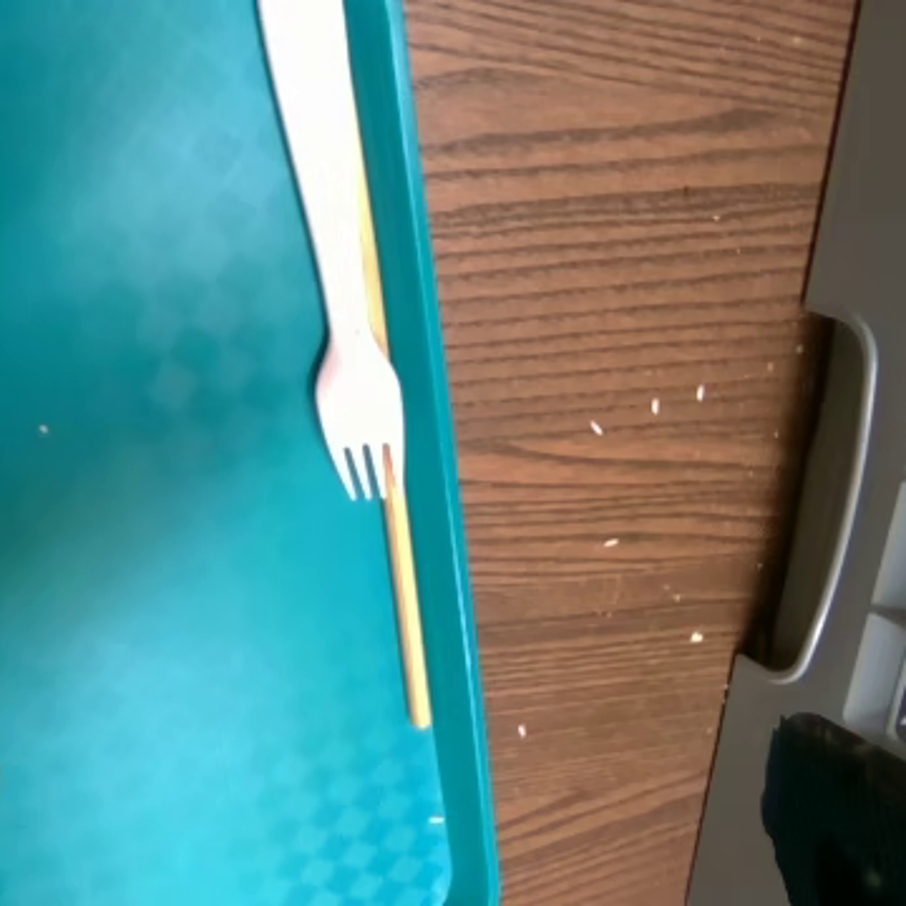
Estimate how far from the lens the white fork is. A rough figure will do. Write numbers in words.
ten inches
